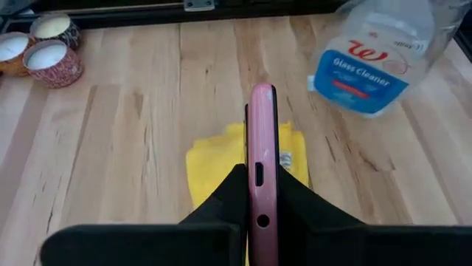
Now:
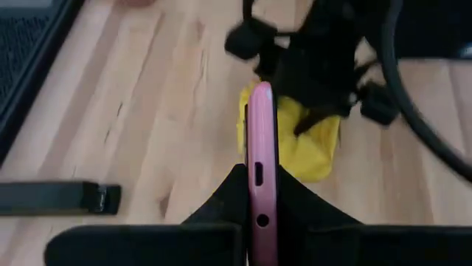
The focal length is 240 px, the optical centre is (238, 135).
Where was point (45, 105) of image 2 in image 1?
out of view
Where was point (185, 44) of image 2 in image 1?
[124, 122]
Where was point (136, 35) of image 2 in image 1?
[63, 120]
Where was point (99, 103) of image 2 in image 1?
[20, 218]
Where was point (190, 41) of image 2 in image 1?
[129, 116]
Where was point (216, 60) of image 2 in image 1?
[162, 135]
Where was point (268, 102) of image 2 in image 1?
moved
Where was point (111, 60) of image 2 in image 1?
[34, 156]
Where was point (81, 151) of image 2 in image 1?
out of view
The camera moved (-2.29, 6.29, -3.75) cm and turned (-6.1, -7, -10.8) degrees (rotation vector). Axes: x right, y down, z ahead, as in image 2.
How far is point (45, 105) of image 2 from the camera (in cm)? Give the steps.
Match in image 1: out of view, so can't triangulate
Depth ~ 33.9 cm
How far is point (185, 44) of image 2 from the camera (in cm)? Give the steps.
Match in image 1: (124, 122)
Lens distortion: small
Without the rotation = (124, 122) rotated by (6.1, 7, 10.8) degrees = (163, 80)
Parallax in y = 80 - 44 = 36 px
Pixels from centre = 80 - 135 = -55 px
Depth = (focal length * move down - pixels from centre * move ahead) / parallax = (240 * 6.29 - (-55) * (-3.75)) / 36 = (1509.6 - 206.25) / 36 = 1303.35 / 36 = 36.2 cm
